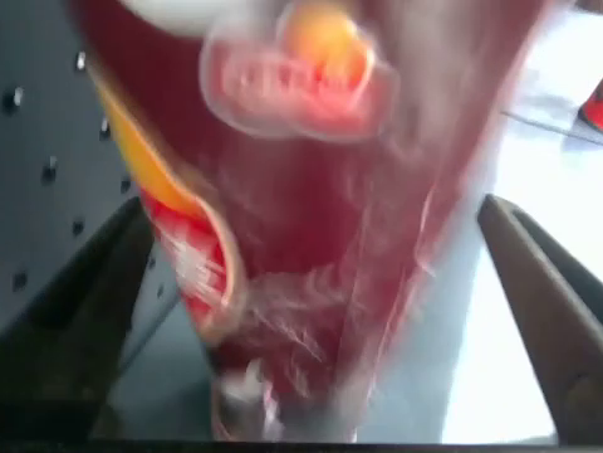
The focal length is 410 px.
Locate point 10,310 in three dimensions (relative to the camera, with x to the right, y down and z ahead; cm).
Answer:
(-8.8, 2.5, 12.2)

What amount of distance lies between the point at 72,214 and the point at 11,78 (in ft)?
0.153

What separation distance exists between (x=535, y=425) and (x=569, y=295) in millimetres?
151

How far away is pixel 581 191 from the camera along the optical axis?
334 mm

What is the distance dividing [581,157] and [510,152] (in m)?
0.064

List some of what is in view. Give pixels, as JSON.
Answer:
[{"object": "can", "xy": [323, 189]}]

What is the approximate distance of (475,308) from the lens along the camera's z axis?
0.804 feet

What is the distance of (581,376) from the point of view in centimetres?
8.1

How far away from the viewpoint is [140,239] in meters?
0.106

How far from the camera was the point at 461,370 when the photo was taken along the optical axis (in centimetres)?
21.5

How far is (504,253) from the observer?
0.109 meters

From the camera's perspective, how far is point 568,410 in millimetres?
84

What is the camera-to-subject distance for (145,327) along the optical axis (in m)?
0.201

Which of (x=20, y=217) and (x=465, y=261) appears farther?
(x=465, y=261)

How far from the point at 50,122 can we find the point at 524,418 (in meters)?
0.233

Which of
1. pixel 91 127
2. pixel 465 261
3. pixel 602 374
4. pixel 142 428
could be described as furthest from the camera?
pixel 465 261

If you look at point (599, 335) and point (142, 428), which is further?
point (142, 428)

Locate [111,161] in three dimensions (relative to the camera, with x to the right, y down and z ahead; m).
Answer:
(-0.067, -0.023, 0.145)
